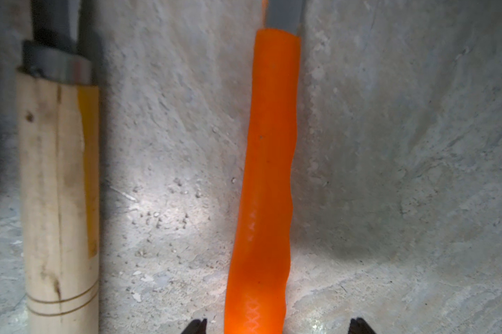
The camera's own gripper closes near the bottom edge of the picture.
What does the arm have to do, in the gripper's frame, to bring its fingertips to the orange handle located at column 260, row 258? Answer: left by 0.5 centimetres, up by 2.9 centimetres, forward by 0.8 centimetres
